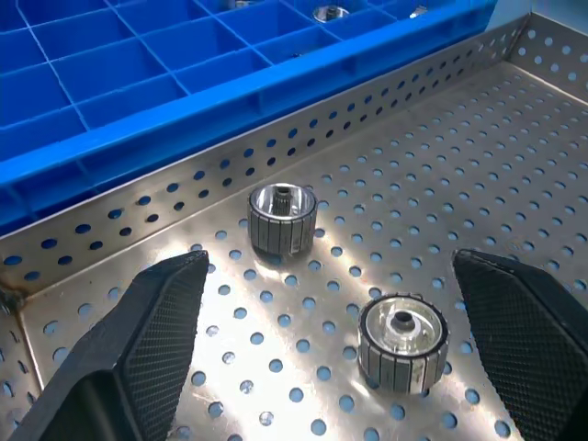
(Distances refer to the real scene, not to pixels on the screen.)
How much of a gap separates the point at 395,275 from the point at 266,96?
0.412 feet

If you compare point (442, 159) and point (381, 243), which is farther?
point (442, 159)

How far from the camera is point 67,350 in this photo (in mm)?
172

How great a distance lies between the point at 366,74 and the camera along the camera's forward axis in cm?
24.6

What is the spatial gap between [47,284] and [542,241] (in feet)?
0.93

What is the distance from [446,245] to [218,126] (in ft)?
0.49

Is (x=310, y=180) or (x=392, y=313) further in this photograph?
(x=310, y=180)

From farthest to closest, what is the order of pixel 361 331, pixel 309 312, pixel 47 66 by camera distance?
pixel 47 66 > pixel 309 312 > pixel 361 331

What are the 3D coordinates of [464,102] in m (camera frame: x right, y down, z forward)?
(0.148, -0.099, 0.301)

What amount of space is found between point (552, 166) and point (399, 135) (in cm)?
11.1

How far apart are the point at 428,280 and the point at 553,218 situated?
0.10m

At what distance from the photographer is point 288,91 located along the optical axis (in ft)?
0.71

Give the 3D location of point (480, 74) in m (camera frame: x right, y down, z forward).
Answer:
(0.175, -0.132, 0.325)

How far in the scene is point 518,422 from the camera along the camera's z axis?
7.3 cm

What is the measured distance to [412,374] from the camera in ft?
0.48

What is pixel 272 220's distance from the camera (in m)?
0.19

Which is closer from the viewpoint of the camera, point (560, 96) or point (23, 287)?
point (23, 287)

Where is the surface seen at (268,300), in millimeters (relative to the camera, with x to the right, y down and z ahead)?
(-10, 42, 190)

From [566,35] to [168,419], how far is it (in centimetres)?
38.4

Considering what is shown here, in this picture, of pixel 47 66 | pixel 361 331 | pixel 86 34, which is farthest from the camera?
pixel 86 34

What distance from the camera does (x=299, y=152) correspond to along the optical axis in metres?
0.25

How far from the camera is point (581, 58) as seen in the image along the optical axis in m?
0.29

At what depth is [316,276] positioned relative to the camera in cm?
20.0
